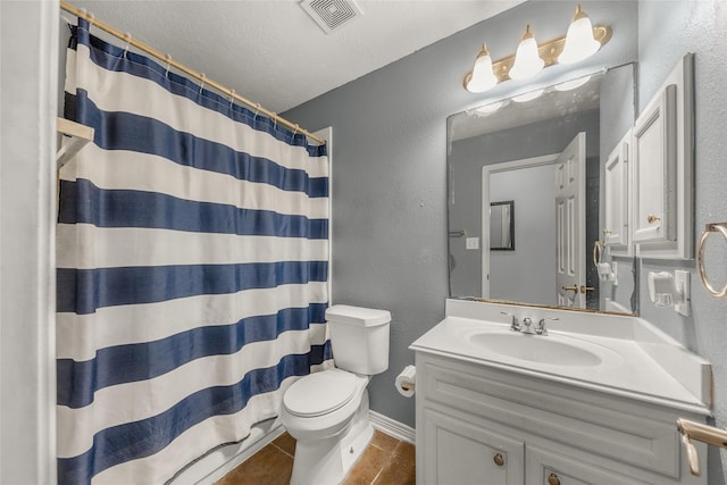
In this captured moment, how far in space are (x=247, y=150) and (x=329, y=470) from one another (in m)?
1.64

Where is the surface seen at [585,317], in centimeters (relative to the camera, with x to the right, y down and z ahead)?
(94, 32, 117)

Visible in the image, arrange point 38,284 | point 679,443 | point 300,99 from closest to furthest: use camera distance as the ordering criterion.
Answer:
point 38,284 → point 679,443 → point 300,99

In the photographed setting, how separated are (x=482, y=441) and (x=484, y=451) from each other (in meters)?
0.04

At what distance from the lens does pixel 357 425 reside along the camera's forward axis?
5.26 ft

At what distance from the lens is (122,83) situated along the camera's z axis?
1063 millimetres

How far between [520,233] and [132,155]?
174cm

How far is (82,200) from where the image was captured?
3.07ft

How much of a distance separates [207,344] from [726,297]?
1.67 metres

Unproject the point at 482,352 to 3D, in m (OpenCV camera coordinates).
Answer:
(0.43, 0.40, 1.00)

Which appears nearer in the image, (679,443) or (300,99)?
(679,443)

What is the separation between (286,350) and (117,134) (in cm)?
133

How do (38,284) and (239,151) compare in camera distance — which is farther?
(239,151)

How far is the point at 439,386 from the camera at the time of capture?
1.04 meters

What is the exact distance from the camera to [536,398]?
86 centimetres

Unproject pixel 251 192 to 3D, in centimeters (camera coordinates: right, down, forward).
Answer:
(-62, -28, 153)

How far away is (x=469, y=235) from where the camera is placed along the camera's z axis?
1469 mm

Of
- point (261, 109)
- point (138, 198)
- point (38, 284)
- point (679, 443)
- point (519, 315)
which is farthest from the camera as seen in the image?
point (261, 109)

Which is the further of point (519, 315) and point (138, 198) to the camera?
point (519, 315)

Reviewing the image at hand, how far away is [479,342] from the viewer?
4.11 feet

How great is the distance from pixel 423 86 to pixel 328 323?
150 cm

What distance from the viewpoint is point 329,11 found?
4.36ft

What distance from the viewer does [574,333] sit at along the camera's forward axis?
1.18 meters
